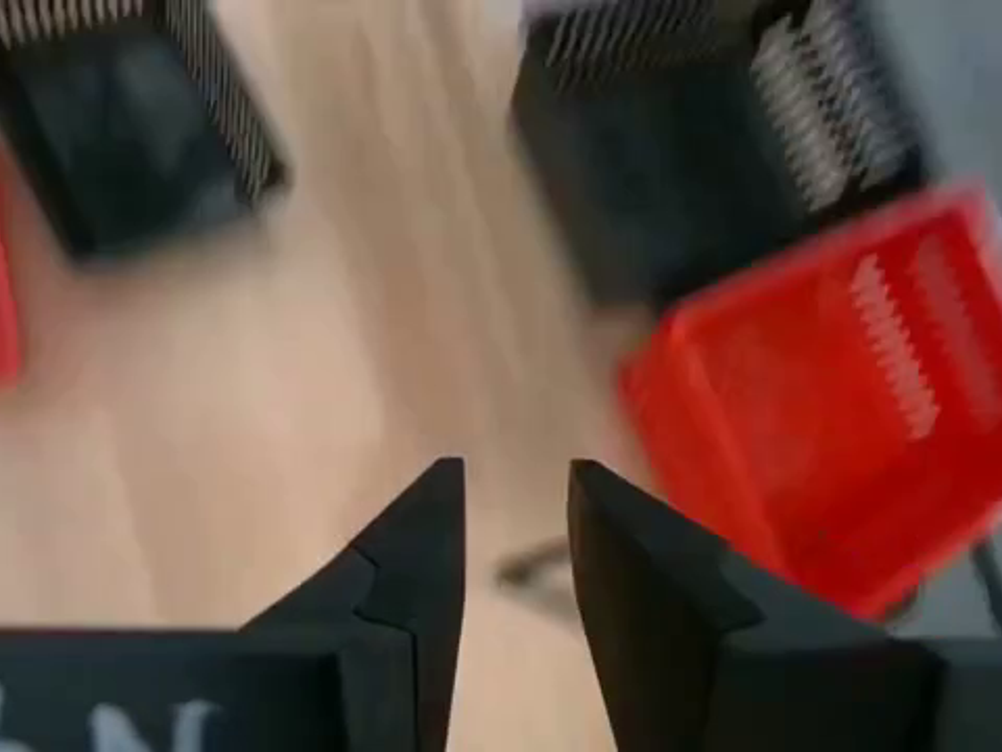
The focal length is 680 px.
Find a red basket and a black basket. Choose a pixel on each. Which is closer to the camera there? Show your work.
Red basket: pixel (856, 418), depth ≈ 31.8 cm
Black basket: pixel (120, 97), depth ≈ 37.4 cm
Depths: 31.8 < 37.4
Answer: red basket
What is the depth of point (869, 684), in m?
0.04
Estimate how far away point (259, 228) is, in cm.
38.8
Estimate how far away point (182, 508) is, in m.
0.36
